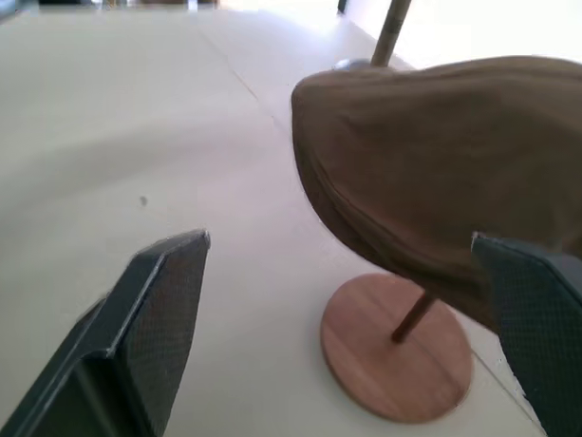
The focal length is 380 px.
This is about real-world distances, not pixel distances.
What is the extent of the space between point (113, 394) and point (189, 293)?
0.030 meters

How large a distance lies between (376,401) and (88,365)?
295mm

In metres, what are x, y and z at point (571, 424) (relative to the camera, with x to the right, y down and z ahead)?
(0.052, 0.038, 0.070)

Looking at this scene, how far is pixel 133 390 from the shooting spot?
0.062 metres

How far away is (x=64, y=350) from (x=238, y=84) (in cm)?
63.8

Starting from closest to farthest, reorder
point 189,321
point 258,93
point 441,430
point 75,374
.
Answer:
1. point 75,374
2. point 189,321
3. point 441,430
4. point 258,93

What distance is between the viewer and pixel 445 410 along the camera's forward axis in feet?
1.038

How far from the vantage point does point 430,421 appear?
0.311m

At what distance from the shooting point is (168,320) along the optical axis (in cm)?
7.5

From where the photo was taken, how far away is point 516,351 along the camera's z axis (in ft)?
0.278

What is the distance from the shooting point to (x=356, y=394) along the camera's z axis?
0.993 ft

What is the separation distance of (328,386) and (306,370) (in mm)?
22

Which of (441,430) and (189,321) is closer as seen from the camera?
(189,321)

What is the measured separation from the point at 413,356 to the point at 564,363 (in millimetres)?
291

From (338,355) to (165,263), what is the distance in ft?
0.919

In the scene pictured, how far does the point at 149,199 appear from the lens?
1.381ft

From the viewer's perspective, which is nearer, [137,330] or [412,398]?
[137,330]

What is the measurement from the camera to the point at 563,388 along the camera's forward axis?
0.070 m

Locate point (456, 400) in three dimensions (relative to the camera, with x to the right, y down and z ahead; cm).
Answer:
(14.3, 15.8, 32.4)

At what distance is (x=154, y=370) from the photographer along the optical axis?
2.67 inches

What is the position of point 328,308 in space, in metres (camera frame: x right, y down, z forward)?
(0.035, 0.085, 0.355)

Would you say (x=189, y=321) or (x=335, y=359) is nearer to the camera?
(x=189, y=321)

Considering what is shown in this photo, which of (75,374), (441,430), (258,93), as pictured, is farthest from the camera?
(258,93)
